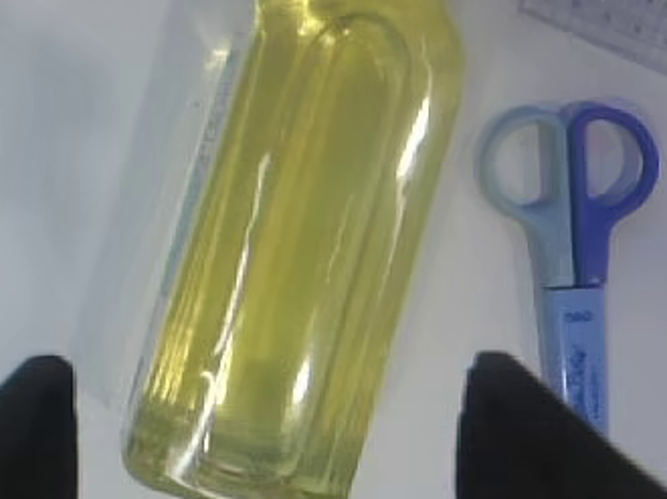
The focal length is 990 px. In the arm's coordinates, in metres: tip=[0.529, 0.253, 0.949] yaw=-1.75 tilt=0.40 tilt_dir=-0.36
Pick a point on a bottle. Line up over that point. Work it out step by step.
Bottle: pixel (292, 263)
Where the gripper would land: (221, 305)
Offset right in the image ≈ 0.017 m
Offset up in the image ≈ 0.010 m
Image right, in the arm's axes = (cos(yaw), sin(yaw)) = (cos(-1.75), sin(-1.75)) = (-0.178, -0.984)
Image up, in the arm's axes = (-sin(yaw), cos(yaw)) = (0.984, -0.178)
Move = offset right · image right + offset up · image up = 0.017 · (-0.178, -0.984) + 0.010 · (0.984, -0.178) = (0.007, -0.019) m
New position = tip + move = (0.529, 0.253) + (0.007, -0.019) = (0.536, 0.234) m
Length of the move = √(0.007² + (-0.019)²) = 0.02025 m
Lined up to begin with (within 0.02 m)? 0.02025 ≥ 0.02, so no
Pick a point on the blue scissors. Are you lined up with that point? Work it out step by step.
Blue scissors: pixel (568, 225)
Where the gripper would land: (221, 305)
Offset right in the image ≈ 0.108 m
Offset up in the image ≈ 0.019 m
Image right, in the arm's axes = (cos(yaw), sin(yaw)) = (cos(-1.75), sin(-1.75)) = (-0.178, -0.984)
Image up, in the arm's axes = (-sin(yaw), cos(yaw)) = (0.984, -0.178)
Move = offset right · image right + offset up · image up = 0.108 · (-0.178, -0.984) + 0.019 · (0.984, -0.178) = (-0.001, -0.110) m
New position = tip + move = (0.529, 0.253) + (-0.001, -0.110) = (0.528, 0.143) m
Length of the move = √((-0.001)² + (-0.110)²) = 0.110 m
Lined up (within 0.02 m)? 0.110 ≥ 0.02, so no
